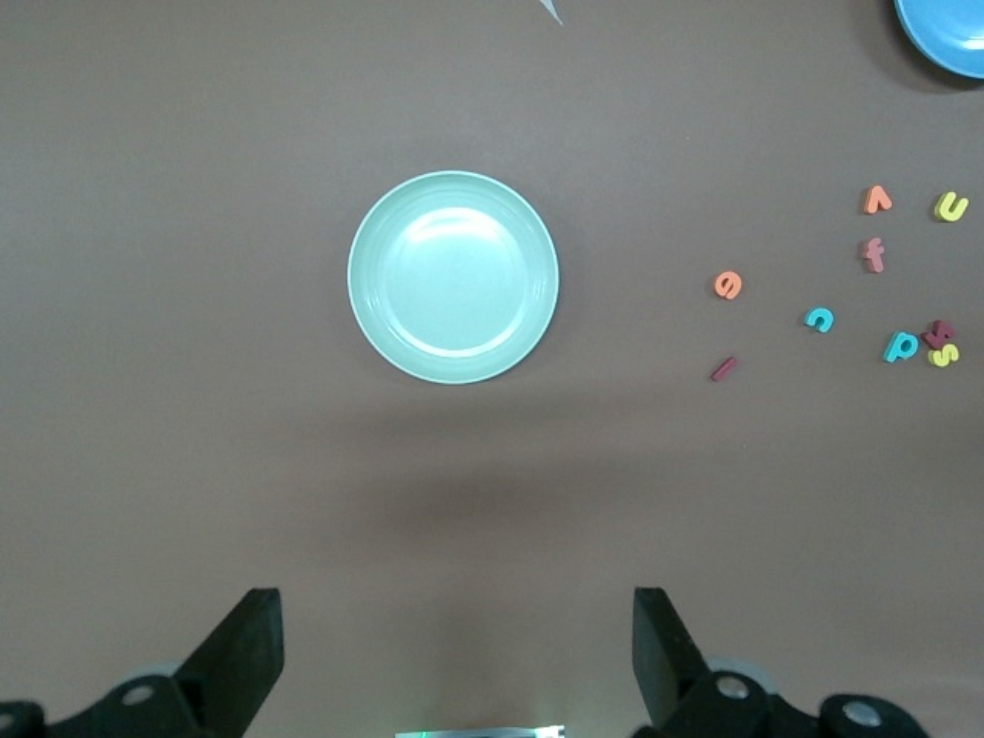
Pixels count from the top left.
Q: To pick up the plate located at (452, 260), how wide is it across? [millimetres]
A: 198 mm
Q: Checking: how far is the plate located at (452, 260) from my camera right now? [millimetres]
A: 571 mm
